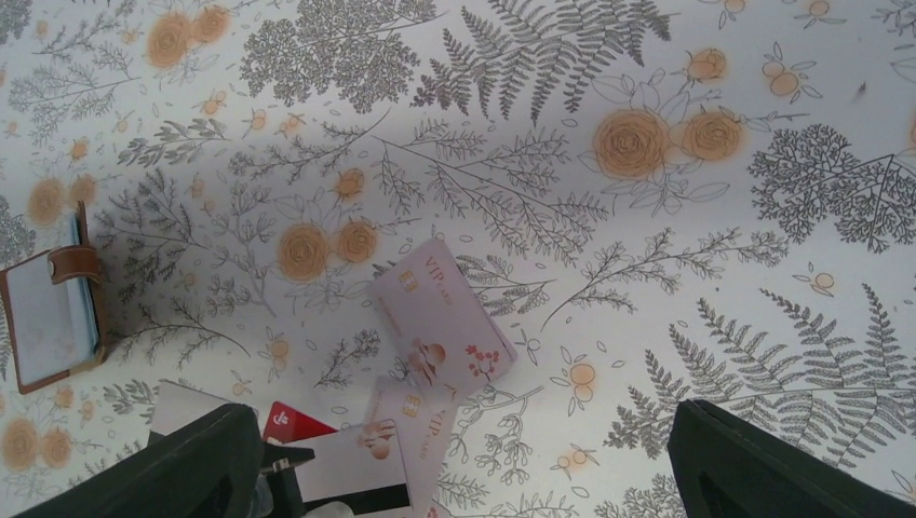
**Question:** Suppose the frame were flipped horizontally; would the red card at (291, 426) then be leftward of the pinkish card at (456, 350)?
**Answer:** no

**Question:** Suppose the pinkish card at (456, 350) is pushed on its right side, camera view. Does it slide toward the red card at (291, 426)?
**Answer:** yes

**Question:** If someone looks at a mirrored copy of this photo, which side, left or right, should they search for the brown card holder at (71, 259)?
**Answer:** right

